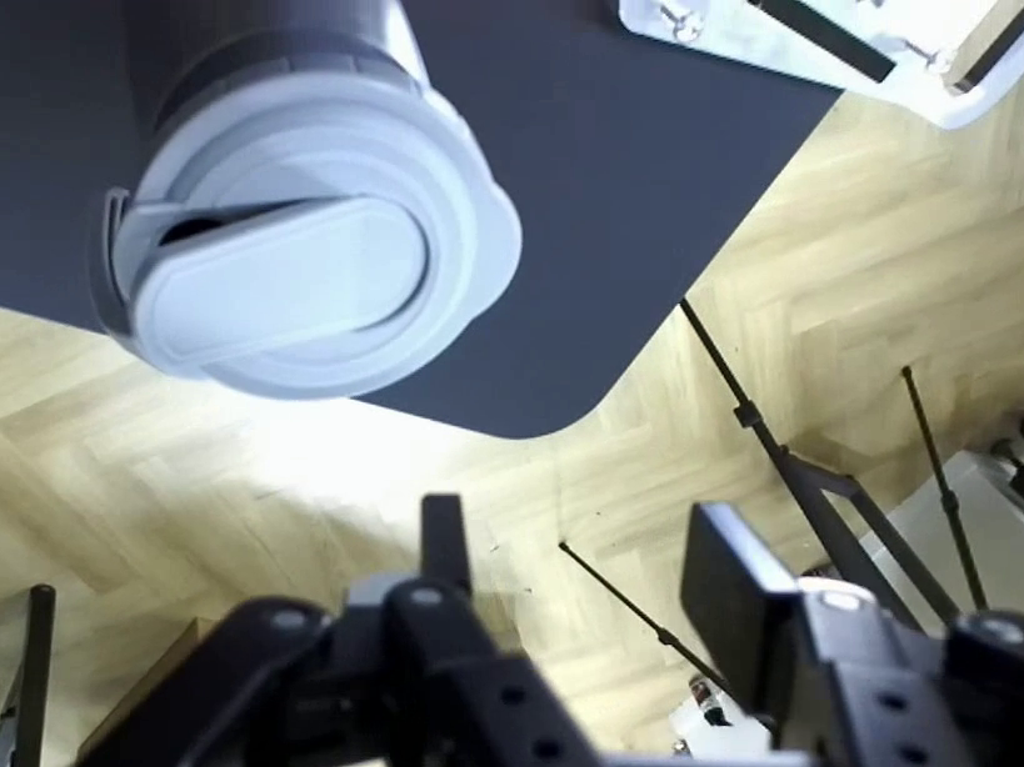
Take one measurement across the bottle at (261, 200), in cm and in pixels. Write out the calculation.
Real span ≈ 9.3 cm
Edges: (105, 200), (509, 200)
Apparent span = 509 - 105 = 404 px
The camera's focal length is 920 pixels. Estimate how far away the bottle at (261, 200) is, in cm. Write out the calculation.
Distance = focal length * real span / apparent span = 920 * 9.3 / 404 = 21.2 cm
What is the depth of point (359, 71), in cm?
19.4
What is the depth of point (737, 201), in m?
0.512
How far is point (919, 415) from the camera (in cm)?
177.2
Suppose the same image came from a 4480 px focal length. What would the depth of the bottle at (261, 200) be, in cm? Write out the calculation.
Distance = focal length * real span / apparent span = 4480 * 9.3 / 404 = 103.1 cm
